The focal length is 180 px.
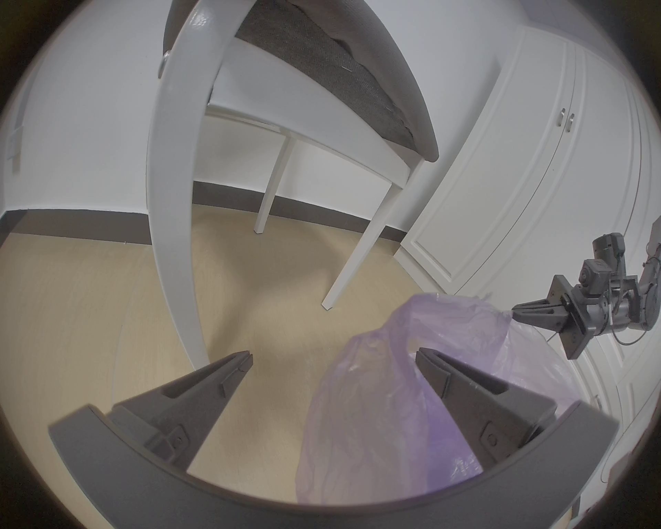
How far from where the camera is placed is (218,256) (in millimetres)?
449

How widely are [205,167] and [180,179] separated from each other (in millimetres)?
663

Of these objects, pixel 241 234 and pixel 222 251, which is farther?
pixel 241 234

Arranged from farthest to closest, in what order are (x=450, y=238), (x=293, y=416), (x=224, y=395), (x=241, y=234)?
1. (x=450, y=238)
2. (x=241, y=234)
3. (x=293, y=416)
4. (x=224, y=395)

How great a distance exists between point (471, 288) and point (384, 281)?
1.251 ft

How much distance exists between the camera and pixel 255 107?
70 mm

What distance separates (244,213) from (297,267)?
1.145ft

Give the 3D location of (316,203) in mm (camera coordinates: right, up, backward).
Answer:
(-63, 298, -821)

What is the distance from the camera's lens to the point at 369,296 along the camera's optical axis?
0.61m

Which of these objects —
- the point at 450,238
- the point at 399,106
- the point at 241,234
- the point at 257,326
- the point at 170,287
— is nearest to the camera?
the point at 170,287

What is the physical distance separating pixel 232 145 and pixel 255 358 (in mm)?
672

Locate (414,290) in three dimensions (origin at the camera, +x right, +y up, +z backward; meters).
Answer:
(0.404, -0.120, -0.796)

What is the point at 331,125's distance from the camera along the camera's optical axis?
110 millimetres

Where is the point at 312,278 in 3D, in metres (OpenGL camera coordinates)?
(-0.053, -0.039, -0.559)

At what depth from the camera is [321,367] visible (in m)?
0.34

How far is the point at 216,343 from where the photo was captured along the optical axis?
28.7 centimetres

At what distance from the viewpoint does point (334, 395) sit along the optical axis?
0.985 feet

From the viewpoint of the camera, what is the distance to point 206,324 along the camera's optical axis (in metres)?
0.30

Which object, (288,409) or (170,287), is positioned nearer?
(170,287)

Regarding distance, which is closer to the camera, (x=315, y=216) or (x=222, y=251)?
(x=222, y=251)

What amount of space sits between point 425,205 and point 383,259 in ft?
1.96

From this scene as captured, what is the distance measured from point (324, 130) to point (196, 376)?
0.16 m

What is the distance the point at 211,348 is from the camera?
275 millimetres
